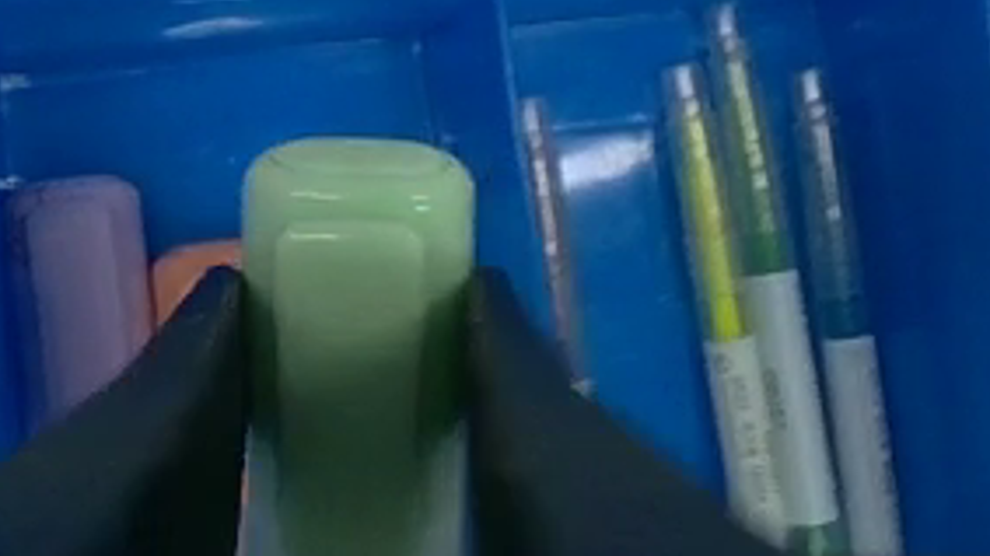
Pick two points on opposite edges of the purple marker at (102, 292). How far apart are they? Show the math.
Real span ≈ 1.9 cm
Endpoints: (31, 302), (149, 287)
Span in pixels = √((149 - 31)² + (302 - 287)²) = 119 px
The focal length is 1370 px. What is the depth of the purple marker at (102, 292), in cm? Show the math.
Distance = focal length × real span / span in pixels = 1370 × 1.9 / 119 = 21.9 cm
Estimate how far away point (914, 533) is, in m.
0.26
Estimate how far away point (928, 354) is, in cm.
24.6
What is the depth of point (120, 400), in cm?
10.5
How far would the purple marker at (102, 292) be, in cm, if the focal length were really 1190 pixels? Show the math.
Distance = focal length × real span / span in pixels = 1190 × 1.9 / 119 = 19.0 cm
